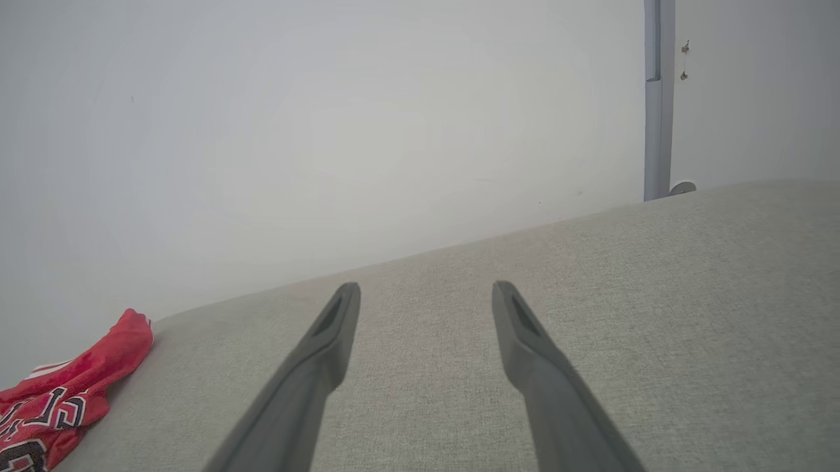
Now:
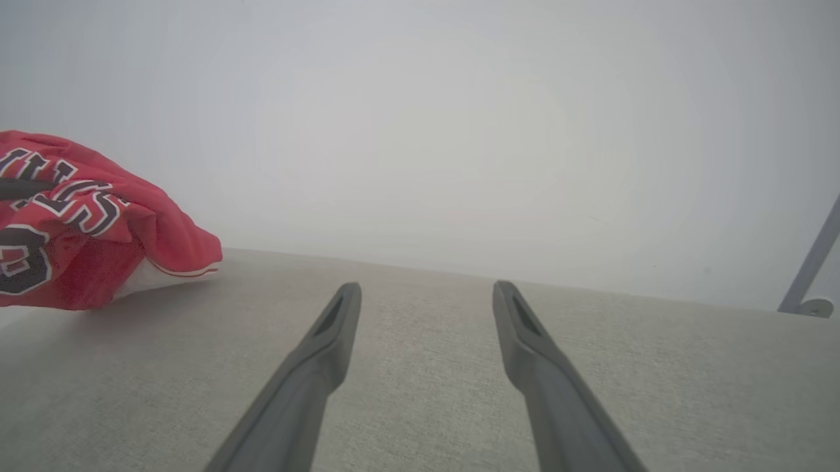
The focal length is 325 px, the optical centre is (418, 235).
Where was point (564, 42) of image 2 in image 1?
[405, 56]
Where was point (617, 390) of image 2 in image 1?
[490, 296]
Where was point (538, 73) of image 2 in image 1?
[396, 85]
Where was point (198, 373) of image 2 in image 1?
[203, 398]
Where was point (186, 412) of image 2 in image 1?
[202, 423]
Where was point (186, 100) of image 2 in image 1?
[120, 195]
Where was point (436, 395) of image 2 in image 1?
[373, 344]
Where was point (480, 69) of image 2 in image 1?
[351, 95]
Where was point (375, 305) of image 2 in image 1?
[325, 304]
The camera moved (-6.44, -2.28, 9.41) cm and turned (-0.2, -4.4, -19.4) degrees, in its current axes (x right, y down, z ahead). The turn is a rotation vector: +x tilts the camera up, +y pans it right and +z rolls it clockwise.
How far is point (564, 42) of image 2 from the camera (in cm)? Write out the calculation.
In image 1: (405, 56)
Lens distortion: small
Without the rotation = (405, 56) rotated by (0.2, 4.4, 19.4) degrees = (490, 63)
Disparity in x = 490 - 564 = -74 px
Pixels from centre = 490 - 418 = 72 px
Depth = (focal length * move right - pixels from centre * move ahead) / disparity = (325 * (-6.44) - 72 * 9.41) / (-74) = (-2093 - 677.52) / (-74) = -2770.52 / (-74) = 37.4 cm
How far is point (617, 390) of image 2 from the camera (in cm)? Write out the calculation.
In image 1: (490, 296)
Lens distortion: small
Without the rotation = (490, 296) rotated by (0.2, 4.4, 19.4) degrees = (491, 321)
Disparity in x = 491 - 617 = -126 px
Pixels from centre = 491 - 418 = 73 px
Depth = (focal length * move right - pixels from centre * move ahead) / disparity = (325 * (-6.44) - 73 * 9.41) / (-126) = (-2093 - 686.93) / (-126) = -2779.93 / (-126) = 22.1 cm
